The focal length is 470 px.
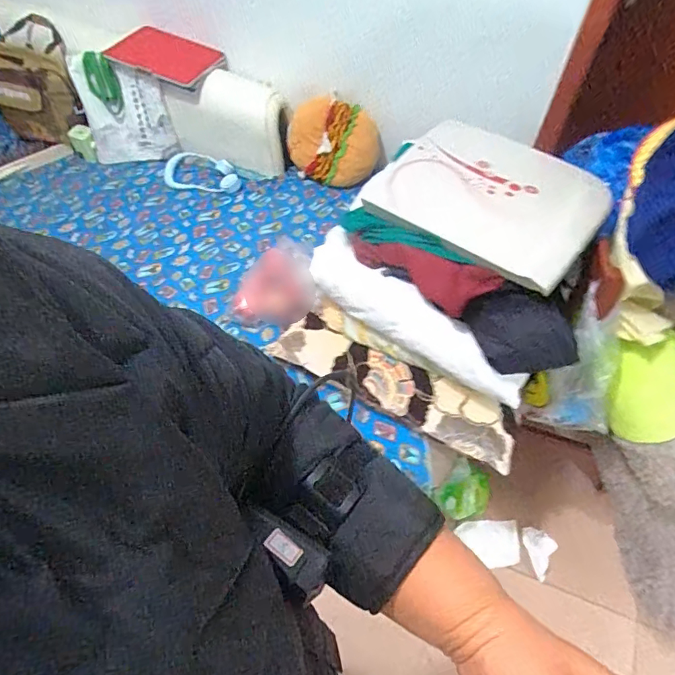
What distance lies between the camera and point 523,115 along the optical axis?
5.584ft

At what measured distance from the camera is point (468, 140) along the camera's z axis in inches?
40.40

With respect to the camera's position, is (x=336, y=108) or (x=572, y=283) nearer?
(x=572, y=283)

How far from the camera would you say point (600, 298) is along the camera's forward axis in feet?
2.746

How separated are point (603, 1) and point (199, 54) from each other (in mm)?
1261

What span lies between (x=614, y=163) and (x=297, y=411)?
90.9 cm

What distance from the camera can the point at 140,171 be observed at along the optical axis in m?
1.606

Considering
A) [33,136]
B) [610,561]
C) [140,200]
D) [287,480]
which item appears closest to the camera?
[287,480]

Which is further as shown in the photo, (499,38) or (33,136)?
(33,136)

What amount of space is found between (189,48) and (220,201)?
66.2 centimetres

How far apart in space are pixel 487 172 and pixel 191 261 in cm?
86.5

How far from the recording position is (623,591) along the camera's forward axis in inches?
51.54

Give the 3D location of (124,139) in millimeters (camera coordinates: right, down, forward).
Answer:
(-758, -703, 1683)

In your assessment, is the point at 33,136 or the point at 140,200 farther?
the point at 33,136

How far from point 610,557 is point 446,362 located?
0.926 meters

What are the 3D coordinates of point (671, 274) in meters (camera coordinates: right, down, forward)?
(0.528, -0.099, 0.748)

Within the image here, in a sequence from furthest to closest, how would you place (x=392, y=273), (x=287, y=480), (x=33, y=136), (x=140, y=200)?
1. (x=33, y=136)
2. (x=140, y=200)
3. (x=392, y=273)
4. (x=287, y=480)

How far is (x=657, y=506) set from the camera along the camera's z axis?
3.488 feet

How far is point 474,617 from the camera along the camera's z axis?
285 mm

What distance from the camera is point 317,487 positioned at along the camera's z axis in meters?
0.325

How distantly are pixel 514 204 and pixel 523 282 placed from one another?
0.561 feet

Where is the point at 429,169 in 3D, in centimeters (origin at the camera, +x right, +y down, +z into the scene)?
(18.9, -34.5, 97.4)

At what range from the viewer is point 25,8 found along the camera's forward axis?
1831 millimetres
